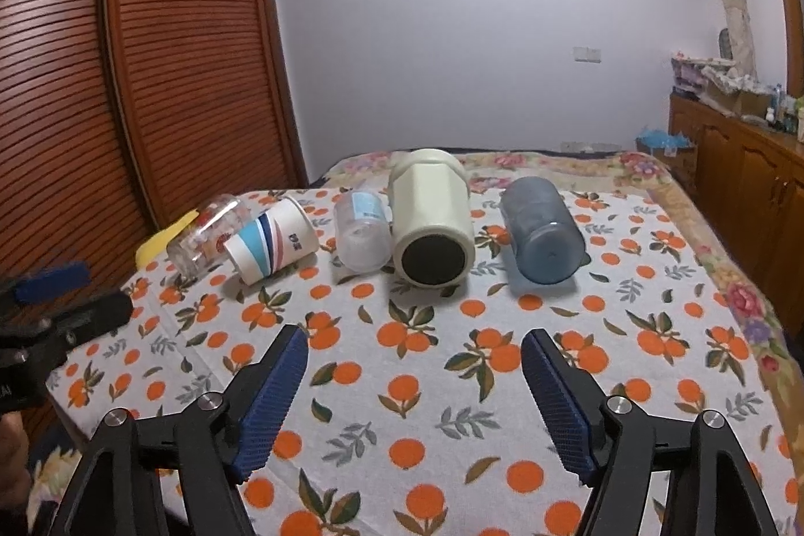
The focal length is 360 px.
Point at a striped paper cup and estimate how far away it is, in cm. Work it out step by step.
Pixel: (271, 247)
Edge pixels: (256, 217), (285, 268)
Apparent size = √((285 - 256)² + (268 - 217)²) = 59 px
Actual size ≈ 5.9 cm
Distance from the camera = focal length × actual size / apparent size = 360 × 5.9 / 59 = 36.0 cm
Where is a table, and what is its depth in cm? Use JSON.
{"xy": [412, 409], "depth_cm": 20.8}
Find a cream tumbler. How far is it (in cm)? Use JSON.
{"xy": [433, 224], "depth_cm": 27.9}
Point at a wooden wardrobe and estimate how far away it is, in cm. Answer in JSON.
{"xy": [182, 45], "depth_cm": 77.5}
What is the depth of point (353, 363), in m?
0.246
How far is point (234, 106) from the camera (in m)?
1.052
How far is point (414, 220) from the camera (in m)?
0.288
